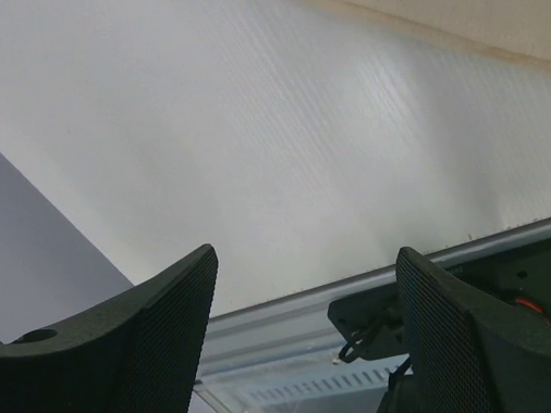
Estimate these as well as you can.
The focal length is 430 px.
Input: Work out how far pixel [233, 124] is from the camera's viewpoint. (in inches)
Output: about 10.8 in
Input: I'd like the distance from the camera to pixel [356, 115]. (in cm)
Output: about 24.8 cm
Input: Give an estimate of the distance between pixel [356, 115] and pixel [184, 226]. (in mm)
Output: about 166 mm
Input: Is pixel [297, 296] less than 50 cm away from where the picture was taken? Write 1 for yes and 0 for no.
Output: 1
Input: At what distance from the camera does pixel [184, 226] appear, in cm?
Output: about 34.0 cm
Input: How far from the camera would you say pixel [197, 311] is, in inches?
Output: about 4.9 in
